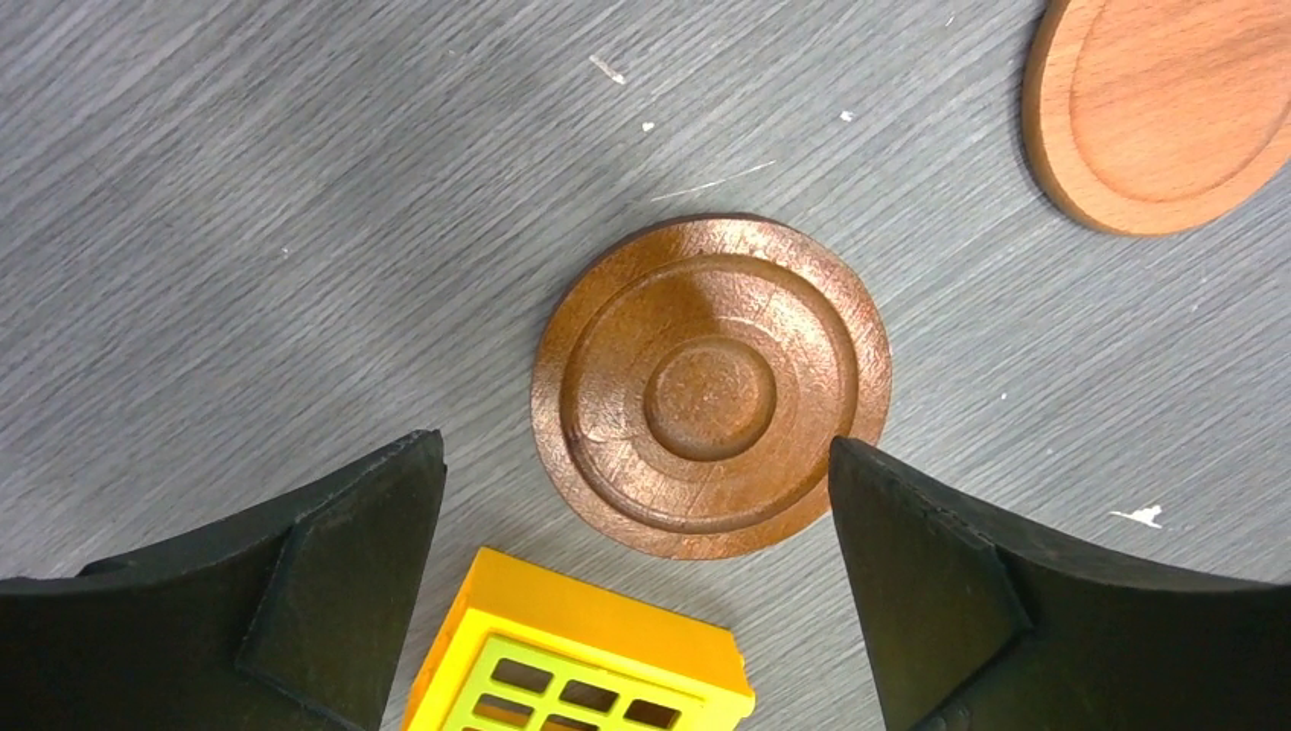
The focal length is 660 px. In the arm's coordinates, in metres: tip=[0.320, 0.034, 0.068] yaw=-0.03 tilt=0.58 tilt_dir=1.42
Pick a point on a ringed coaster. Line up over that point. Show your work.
Ringed coaster: at (714, 364)
Where the gripper would land: (623, 382)
Error right in the image ≈ 0.027 m
Error up in the image ≈ 0.005 m
Image right, in the arm's axes = (cos(yaw), sin(yaw)) = (cos(-0.03), sin(-0.03)) = (1.000, -0.030)
Image up, in the arm's axes = (-sin(yaw), cos(yaw)) = (0.030, 1.000)
Move = error right × image right + error up × image up = 0.027 × (1.000, -0.030) + 0.005 × (0.030, 1.000) = (0.027, 0.004) m
Target = tip + move = (0.320, 0.034) + (0.027, 0.004) = (0.347, 0.038) m
Distance to move = √(0.027² + 0.004²) = 0.027 m
Lined up before moving (within 0.02 m)? 0.027 ≥ 0.02, so no
